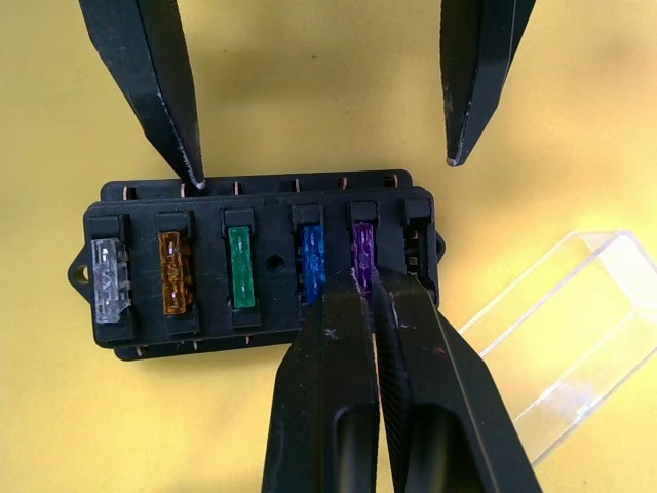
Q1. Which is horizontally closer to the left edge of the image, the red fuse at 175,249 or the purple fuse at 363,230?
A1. The red fuse

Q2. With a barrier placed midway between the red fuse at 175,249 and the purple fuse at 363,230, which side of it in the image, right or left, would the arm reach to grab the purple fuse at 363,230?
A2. Right

